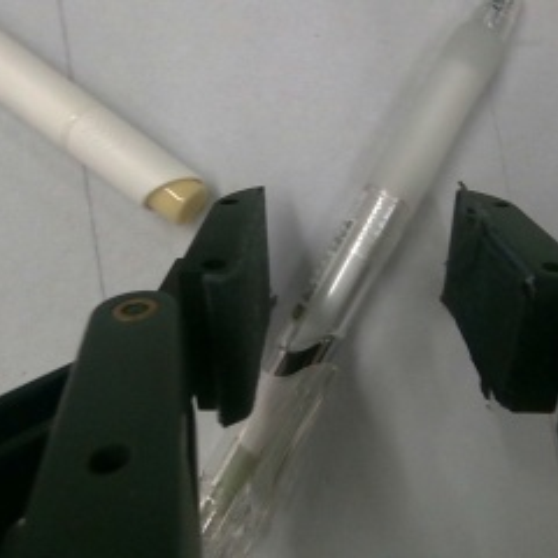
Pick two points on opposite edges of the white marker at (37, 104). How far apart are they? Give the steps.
Actual span ≈ 1.2 cm
Edges: (26, 121), (59, 76)
Span in pixels = √((59 - 26)² + (121 - 76)²) = 56 px
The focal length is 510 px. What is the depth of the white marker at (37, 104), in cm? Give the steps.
Depth = focal length × actual span / span in pixels = 510 × 1.2 / 56 = 10.9 cm
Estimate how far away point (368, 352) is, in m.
0.108
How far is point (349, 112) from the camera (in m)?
0.109
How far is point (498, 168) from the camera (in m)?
0.107
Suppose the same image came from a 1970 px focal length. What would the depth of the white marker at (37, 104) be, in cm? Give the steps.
Depth = focal length × actual span / span in pixels = 1970 × 1.2 / 56 = 42.2 cm
